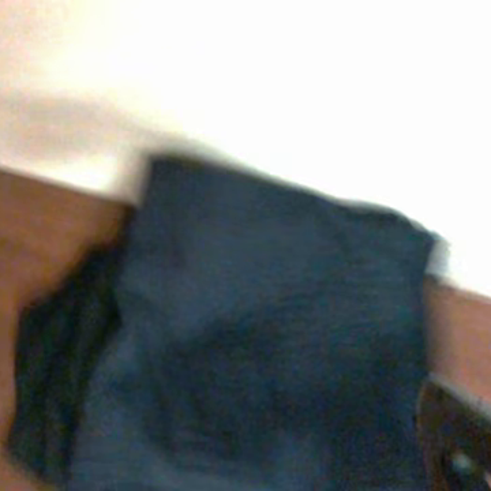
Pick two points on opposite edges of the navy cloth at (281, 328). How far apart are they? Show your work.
Physical span: about 22.4 cm
Opposite edges: (120, 323), (423, 334)
Apparent span = sqrt((423 - 120)^2 + (334 - 323)^2) = 303 px
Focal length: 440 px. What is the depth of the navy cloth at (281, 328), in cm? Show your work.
Depth = focal length * physical span / apparent span = 440 * 22.4 / 303 = 32.5 cm
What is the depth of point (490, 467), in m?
0.072
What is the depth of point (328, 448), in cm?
31.5
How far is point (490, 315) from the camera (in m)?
0.386
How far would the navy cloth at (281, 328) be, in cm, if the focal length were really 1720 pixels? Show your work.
Depth = focal length * physical span / apparent span = 1720 * 22.4 / 303 = 127.2 cm
